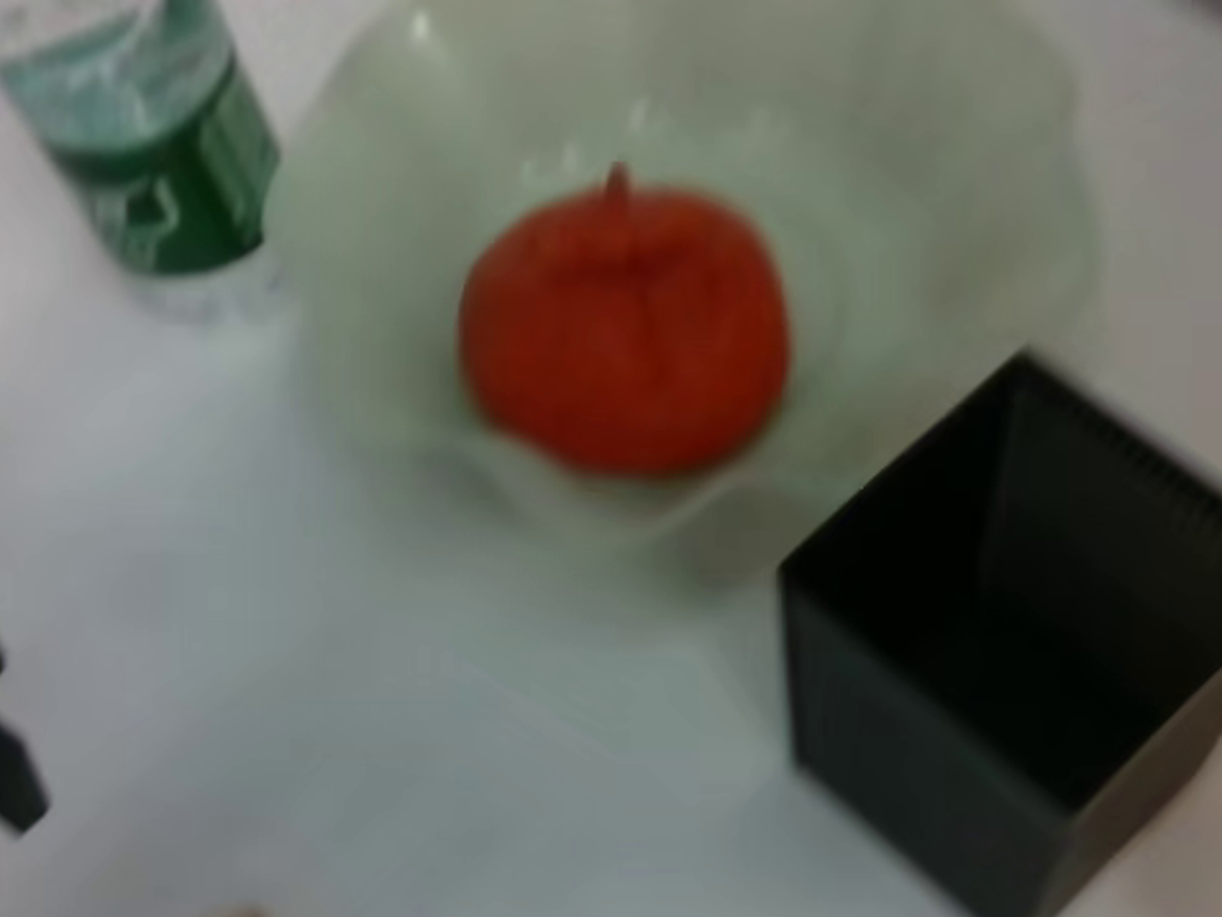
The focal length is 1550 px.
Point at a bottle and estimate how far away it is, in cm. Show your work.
Position in the image: (131, 88)
Edges: (66, 178), (247, 83)
Apparent size = √((247 - 66)² + (178 - 83)²) = 204 px
Physical size ≈ 5.4 cm
Depth = focal length × physical size / apparent size = 1550 × 5.4 / 204 = 41.0 cm
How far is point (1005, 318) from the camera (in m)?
0.41
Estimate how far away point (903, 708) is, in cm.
29.4
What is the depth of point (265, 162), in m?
0.44
